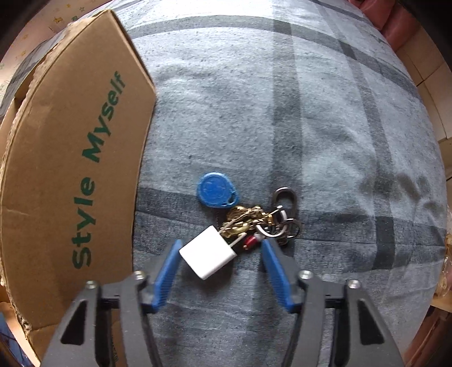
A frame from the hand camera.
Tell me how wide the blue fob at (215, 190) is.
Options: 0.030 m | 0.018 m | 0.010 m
0.030 m
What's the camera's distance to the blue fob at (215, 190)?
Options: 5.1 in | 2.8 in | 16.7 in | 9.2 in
5.1 in
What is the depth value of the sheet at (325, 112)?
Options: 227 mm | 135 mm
135 mm
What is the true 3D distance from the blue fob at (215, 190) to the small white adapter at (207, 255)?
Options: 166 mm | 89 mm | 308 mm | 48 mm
48 mm
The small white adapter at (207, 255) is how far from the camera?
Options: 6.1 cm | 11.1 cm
11.1 cm
